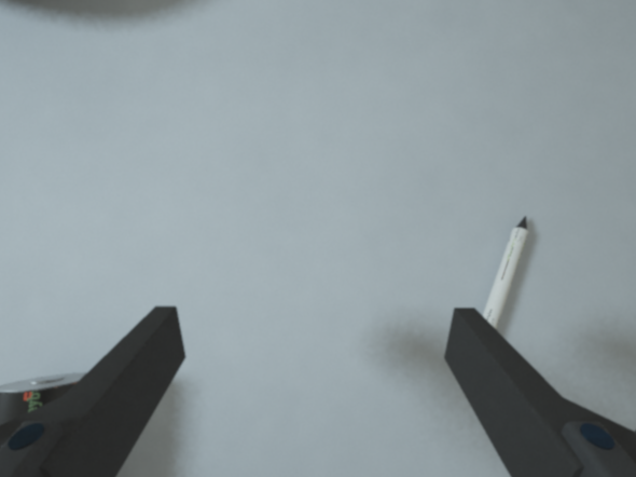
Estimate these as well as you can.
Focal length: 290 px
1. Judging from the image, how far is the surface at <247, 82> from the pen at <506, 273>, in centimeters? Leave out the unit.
19.1
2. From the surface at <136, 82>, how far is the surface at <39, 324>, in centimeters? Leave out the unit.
14.5
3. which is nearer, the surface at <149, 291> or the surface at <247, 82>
surface at <149, 291>
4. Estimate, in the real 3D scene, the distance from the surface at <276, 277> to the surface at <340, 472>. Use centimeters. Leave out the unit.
10.0
